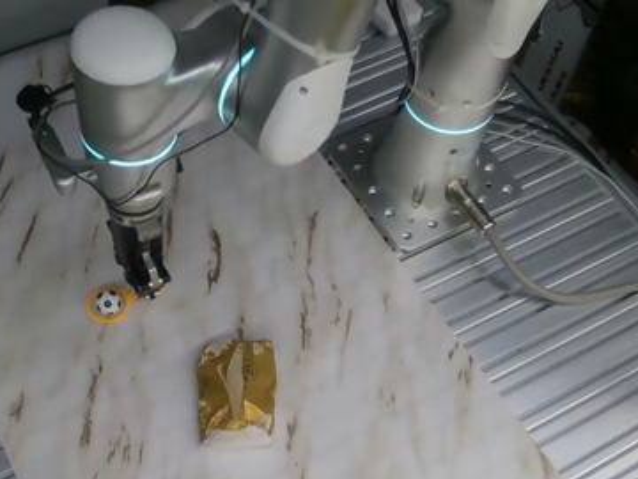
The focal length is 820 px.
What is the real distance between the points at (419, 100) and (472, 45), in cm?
12.2
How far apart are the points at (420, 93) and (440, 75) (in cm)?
4.7
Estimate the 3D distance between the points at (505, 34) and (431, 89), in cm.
12.9
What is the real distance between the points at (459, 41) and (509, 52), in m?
0.065
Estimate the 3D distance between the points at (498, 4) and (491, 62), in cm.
10.2
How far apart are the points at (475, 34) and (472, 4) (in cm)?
4.3
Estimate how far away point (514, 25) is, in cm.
91.9
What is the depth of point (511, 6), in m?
0.883
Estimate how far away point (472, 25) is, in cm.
93.5
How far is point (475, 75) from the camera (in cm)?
99.5
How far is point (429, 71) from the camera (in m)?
1.023
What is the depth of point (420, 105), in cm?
107.1
